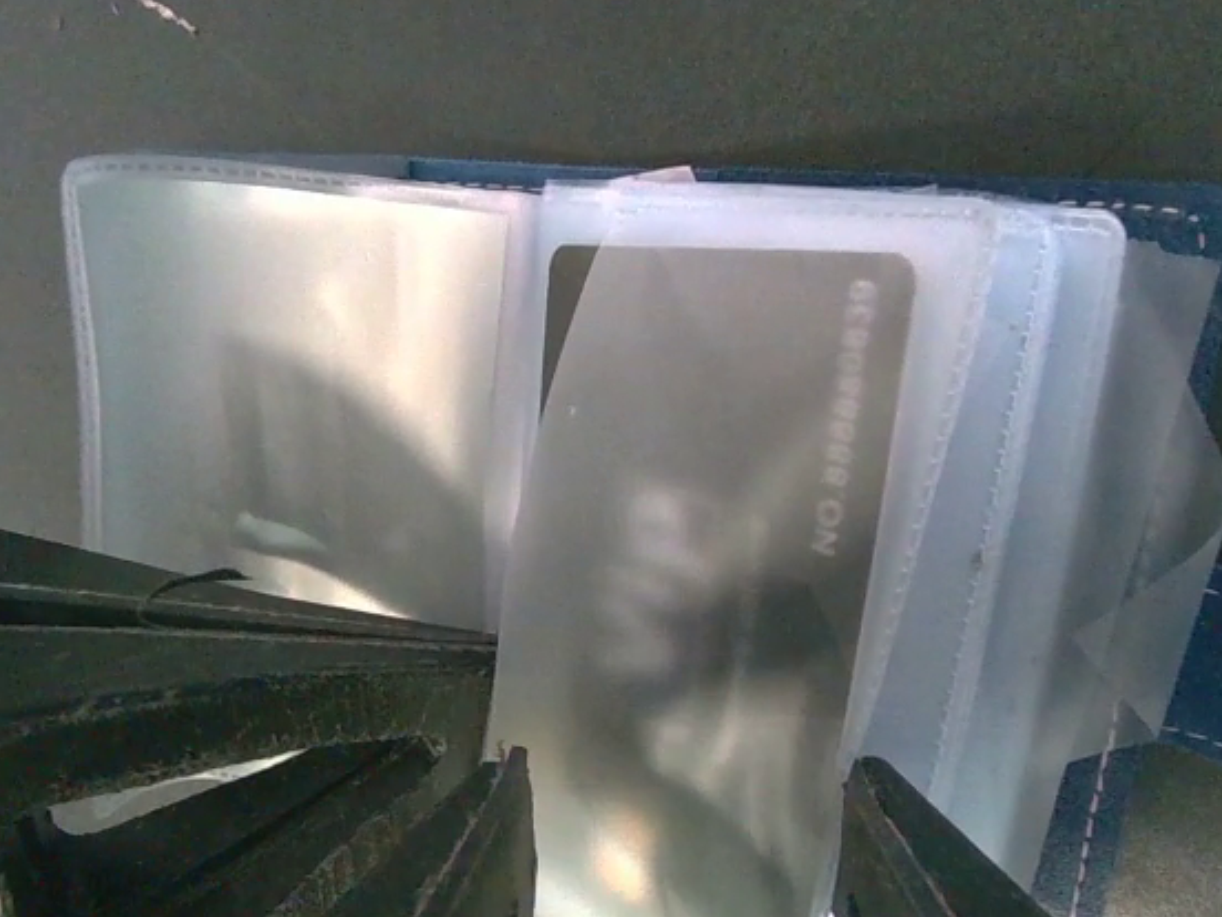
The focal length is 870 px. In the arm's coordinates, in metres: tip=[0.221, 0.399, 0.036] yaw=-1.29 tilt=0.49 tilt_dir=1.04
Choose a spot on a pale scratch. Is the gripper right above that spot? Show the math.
Pale scratch: at (169, 14)
Spot straight below the gripper: (701, 778)
Offset right in the image ≈ -0.097 m
Offset up in the image ≈ 0.108 m
Image right, in the arm's axes = (cos(yaw), sin(yaw)) = (cos(-1.29), sin(-1.29)) = (0.277, -0.961)
Image up, in the arm's axes = (-sin(yaw), cos(yaw)) = (0.961, 0.277)
Move = offset right × image right + offset up × image up = -0.097 × (0.277, -0.961) + 0.108 × (0.961, 0.277) = (0.077, 0.123) m
New position = tip + move = (0.221, 0.399) + (0.077, 0.123) = (0.298, 0.522) m
Length of the move = √(0.077² + 0.123²) = 0.145 m
Lined up (within 0.02 m)? 0.145 ≥ 0.02, so no
